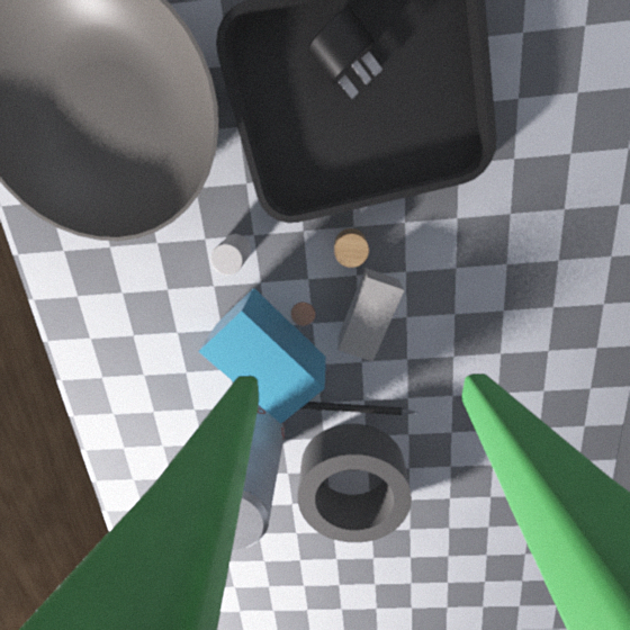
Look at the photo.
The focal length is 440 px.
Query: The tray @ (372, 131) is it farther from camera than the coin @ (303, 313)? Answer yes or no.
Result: no
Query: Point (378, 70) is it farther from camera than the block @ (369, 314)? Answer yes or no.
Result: no
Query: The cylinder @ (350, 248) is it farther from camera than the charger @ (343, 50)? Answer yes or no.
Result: yes
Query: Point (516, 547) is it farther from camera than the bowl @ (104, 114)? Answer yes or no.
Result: yes
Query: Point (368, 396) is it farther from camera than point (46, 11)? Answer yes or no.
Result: yes
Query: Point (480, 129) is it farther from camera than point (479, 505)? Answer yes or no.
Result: no
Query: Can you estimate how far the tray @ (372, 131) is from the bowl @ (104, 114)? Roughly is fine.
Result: around 21 centimetres
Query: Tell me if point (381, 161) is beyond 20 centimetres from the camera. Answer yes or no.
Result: yes
